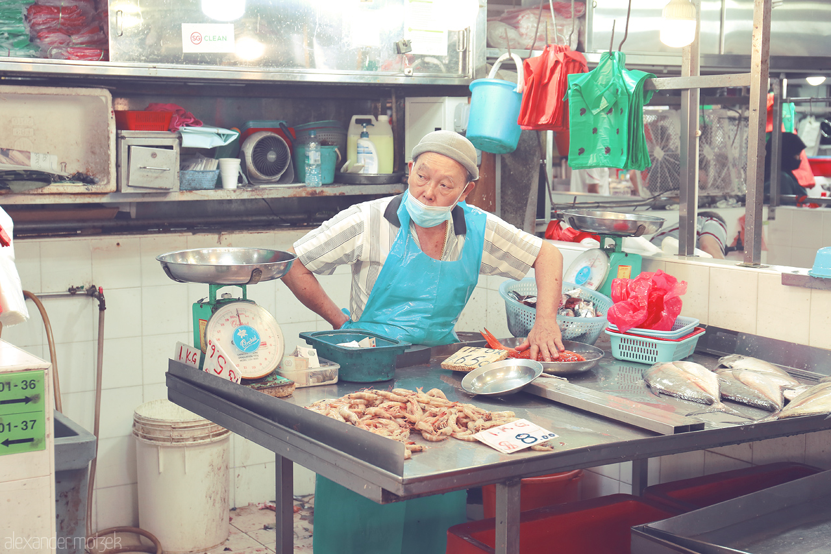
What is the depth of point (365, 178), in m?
4.67
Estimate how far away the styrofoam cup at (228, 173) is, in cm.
428.1
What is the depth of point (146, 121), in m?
4.04
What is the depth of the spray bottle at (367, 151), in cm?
465.6
